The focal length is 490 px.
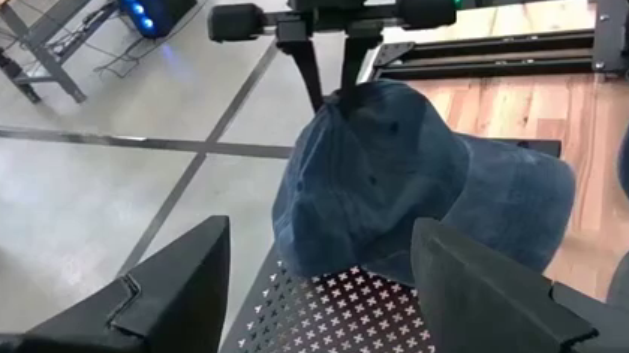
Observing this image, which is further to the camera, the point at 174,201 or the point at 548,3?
the point at 174,201

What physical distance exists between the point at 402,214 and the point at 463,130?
14.06 inches

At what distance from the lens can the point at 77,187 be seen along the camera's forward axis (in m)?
2.56

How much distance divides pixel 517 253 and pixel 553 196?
5.0cm

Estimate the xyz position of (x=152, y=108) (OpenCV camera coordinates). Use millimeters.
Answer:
(-976, -409, 2836)

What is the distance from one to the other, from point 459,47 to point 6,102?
4.04 metres

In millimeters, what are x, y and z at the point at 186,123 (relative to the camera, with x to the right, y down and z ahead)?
(-701, -291, 2599)

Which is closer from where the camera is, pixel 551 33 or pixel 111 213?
pixel 551 33

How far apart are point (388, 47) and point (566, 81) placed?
0.29 m

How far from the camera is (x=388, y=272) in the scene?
389 mm

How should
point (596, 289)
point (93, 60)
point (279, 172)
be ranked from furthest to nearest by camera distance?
point (93, 60)
point (279, 172)
point (596, 289)

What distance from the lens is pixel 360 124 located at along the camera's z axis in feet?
1.33

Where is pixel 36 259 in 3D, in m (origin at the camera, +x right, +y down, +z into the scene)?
(-1.346, 0.403, 2.258)

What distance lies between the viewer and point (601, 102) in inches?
25.47

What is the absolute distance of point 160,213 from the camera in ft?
7.09

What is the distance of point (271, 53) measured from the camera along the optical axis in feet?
9.06

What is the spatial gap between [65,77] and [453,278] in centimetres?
353.4

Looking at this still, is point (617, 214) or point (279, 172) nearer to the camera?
point (617, 214)

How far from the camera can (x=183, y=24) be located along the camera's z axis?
353.0 centimetres

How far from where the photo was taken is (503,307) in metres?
0.07

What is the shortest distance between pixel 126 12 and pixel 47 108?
90.9cm

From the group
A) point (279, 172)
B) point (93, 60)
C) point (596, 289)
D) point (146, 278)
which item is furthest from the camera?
point (93, 60)

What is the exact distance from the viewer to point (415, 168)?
15.48 inches
